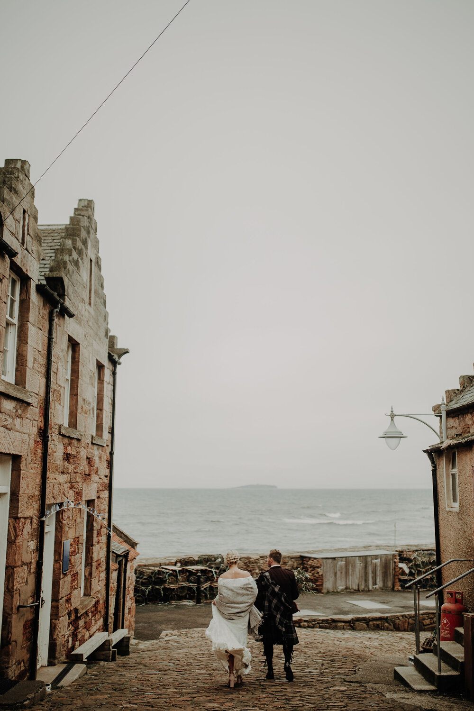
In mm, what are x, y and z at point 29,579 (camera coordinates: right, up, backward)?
(-2669, -2888, -7898)

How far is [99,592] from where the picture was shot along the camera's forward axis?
477 inches

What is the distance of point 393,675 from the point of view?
8.73 meters

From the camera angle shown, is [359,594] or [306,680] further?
[359,594]

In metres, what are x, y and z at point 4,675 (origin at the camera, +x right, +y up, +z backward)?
(-2.71, -3.72, -7.13)

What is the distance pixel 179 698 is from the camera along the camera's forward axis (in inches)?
277

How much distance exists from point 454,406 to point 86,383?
21.8 feet

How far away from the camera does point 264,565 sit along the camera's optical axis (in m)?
21.0

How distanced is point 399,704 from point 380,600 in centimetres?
1313

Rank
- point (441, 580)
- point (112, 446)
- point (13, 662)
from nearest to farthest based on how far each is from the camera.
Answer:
point (13, 662)
point (441, 580)
point (112, 446)

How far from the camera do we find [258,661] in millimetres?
9906

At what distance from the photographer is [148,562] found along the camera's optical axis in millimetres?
21047

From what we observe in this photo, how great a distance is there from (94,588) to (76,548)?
67.2 inches

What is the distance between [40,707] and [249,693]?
2326 millimetres

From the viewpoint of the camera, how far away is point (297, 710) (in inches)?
244

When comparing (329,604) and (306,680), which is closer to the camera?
(306,680)

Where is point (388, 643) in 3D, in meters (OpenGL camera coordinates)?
(3.21, -6.09, -12.98)

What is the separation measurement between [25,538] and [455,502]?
723cm

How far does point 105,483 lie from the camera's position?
13133mm

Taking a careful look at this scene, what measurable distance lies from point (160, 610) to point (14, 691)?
12140mm

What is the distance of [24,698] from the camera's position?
636cm

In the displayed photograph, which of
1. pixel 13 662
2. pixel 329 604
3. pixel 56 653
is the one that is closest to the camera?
pixel 13 662

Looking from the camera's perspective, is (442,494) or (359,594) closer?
(442,494)
